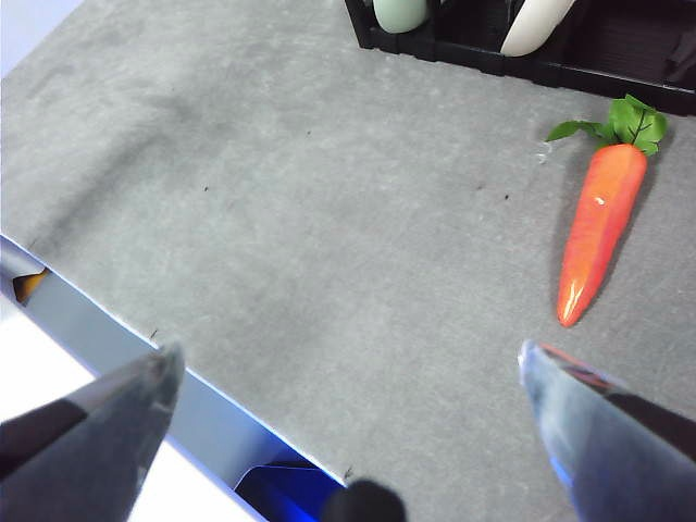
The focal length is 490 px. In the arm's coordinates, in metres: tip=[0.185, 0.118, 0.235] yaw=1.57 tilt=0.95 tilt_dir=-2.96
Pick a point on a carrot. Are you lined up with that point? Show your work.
Carrot: pixel (634, 129)
Where the gripper would land if it went straight down: (436, 479)
Error right in the picture ≈ 0.171 m
Error up in the picture ≈ 0.233 m
Picture right, in the arm's axes = (cos(yaw), sin(yaw)) = (cos(1.57), sin(1.57)) = (0.001, 1.000)
Picture up, in the arm's axes = (-sin(yaw), cos(yaw)) = (-1.000, 0.001)
Move = error right * picture right + error up * picture up = 0.171 * (0.001, 1.000) + 0.233 * (-1.000, 0.001) = (-0.233, 0.171) m
Target = tip + move = (0.185, 0.118) + (-0.233, 0.171) = (-0.048, 0.289) m
Distance to move = sqrt((-0.233)^2 + 0.171^2) = 0.289 m
Lined up (within 0.02 m)? 0.289 >= 0.02, so no
